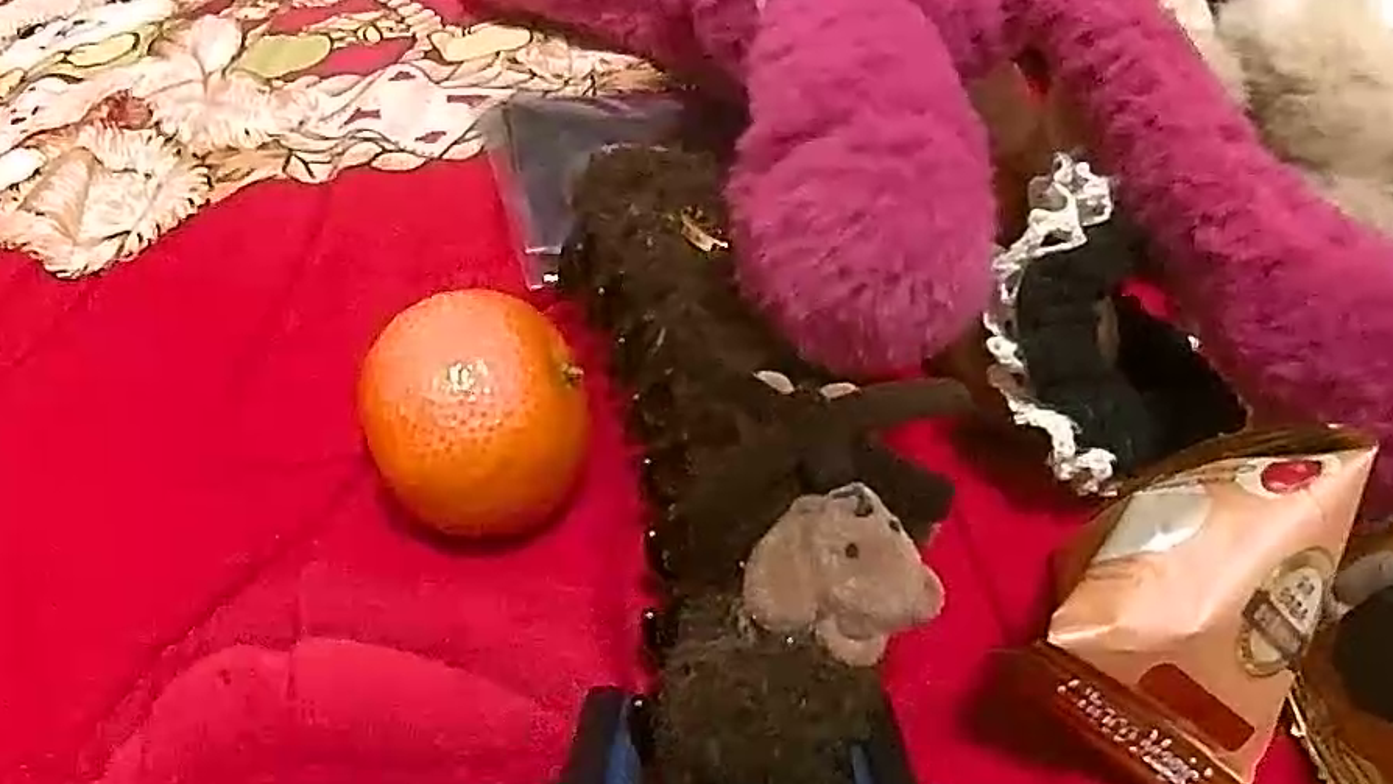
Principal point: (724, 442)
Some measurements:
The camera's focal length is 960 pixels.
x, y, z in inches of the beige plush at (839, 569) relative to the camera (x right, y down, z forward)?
[0.5, 0.5, 4.4]

